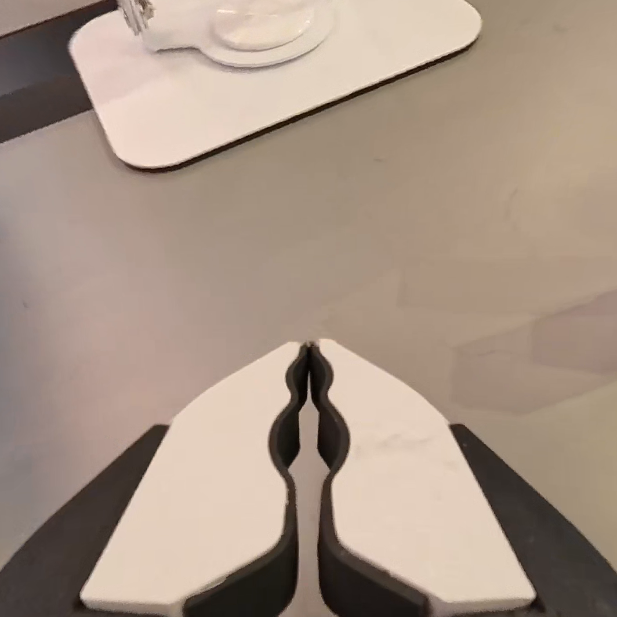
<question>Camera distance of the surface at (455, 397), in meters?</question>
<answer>Depth: 0.174 meters.</answer>
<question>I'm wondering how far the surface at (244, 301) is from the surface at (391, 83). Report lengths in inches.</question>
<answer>Somewhere around 6.4 inches.</answer>
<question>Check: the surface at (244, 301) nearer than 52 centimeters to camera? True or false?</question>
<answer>true</answer>
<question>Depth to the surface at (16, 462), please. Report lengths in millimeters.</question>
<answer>The camera is 176 millimeters from the surface at (16, 462).</answer>
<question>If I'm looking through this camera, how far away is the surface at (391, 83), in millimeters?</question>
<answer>About 288 millimeters.</answer>
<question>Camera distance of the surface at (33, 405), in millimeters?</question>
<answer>190 millimeters or so.</answer>
